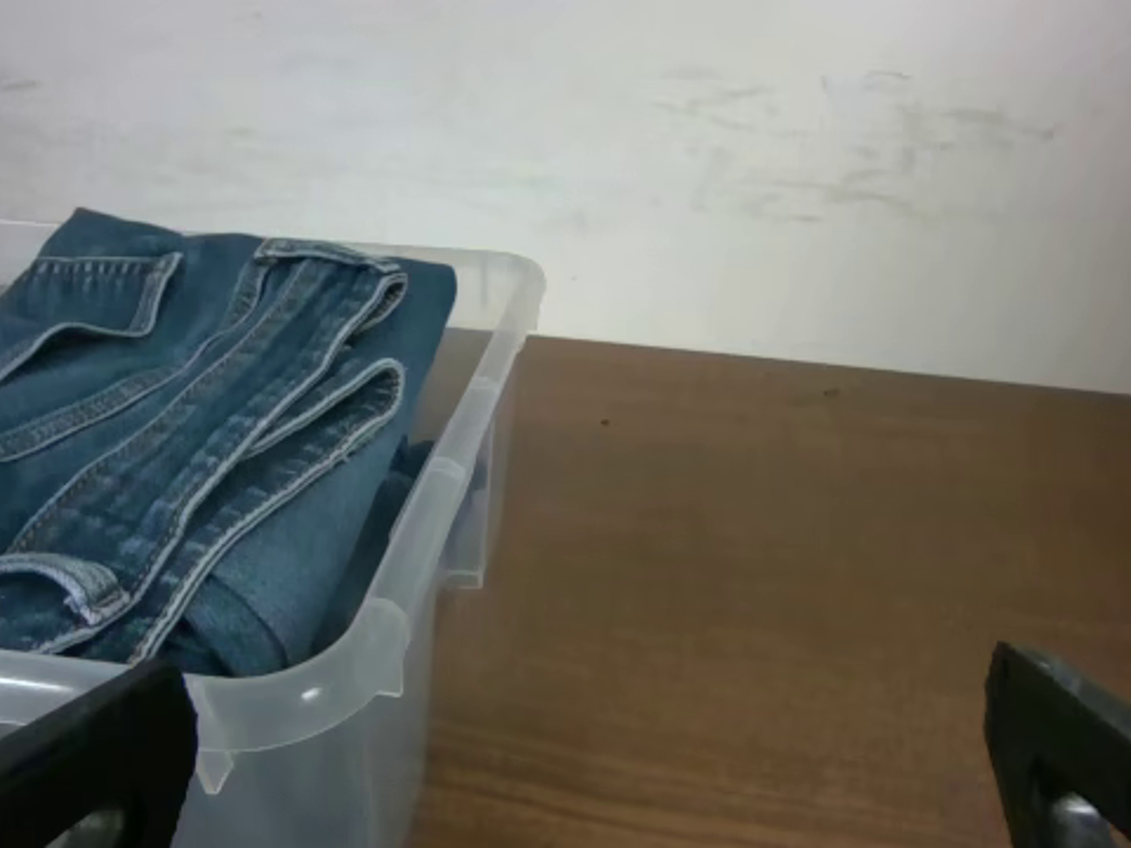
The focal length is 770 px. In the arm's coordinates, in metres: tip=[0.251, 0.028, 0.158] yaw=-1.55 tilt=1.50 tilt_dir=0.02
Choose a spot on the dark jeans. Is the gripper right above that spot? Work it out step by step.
Dark jeans: pixel (118, 448)
Where the gripper would land: below the image
Gap right in the image ≈ -0.134 m
Gap up in the image ≈ 0.135 m
Image right, in the arm's axes = (cos(yaw), sin(yaw)) = (cos(-1.55), sin(-1.55)) = (0.021, -1.000)
Image up, in the arm's axes = (-sin(yaw), cos(yaw)) = (1.000, 0.021)
Move = gap right * image right + gap up * image up = -0.134 * (0.021, -1.000) + 0.135 * (1.000, 0.021) = (0.132, 0.137) m
New position = tip + move = (0.251, 0.028) + (0.132, 0.137) = (0.383, 0.165) m
Length of the move = sqrt(0.132^2 + 0.137^2) = 0.190 m
Lined up (within 0.02 m)? 0.190 >= 0.02, so no
